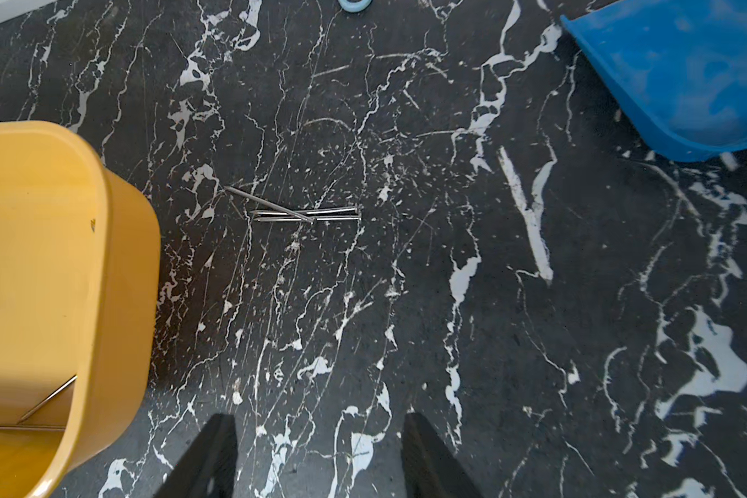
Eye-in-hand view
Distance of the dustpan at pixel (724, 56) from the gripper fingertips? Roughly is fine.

Approximately 30 centimeters

